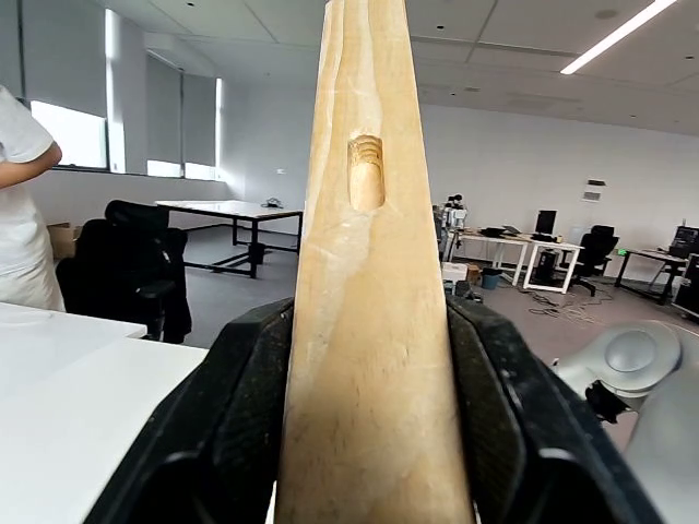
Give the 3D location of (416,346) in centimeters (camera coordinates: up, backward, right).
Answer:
(-1.5, -7.6, 1.3)

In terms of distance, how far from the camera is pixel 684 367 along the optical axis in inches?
11.01

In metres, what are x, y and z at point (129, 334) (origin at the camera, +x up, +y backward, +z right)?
(-0.119, -0.773, -0.535)

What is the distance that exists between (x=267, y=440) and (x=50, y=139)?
121.1cm

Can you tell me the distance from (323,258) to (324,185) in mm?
23

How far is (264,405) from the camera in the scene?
0.066 m

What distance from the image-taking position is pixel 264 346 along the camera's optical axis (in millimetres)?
69

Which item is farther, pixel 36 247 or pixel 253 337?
pixel 36 247

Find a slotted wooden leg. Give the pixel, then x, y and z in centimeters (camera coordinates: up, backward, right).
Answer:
[372, 273], at (0.3, -8.4, 0.4)

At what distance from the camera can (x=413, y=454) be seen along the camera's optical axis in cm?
6.7

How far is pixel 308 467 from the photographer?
2.65 inches

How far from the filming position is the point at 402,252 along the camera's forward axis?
8.6 cm

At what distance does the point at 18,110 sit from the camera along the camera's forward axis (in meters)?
0.820

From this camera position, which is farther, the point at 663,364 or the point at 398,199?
the point at 663,364

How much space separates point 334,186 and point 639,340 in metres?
0.363

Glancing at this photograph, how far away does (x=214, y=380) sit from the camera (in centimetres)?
5.9

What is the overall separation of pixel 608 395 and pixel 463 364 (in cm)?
35.3
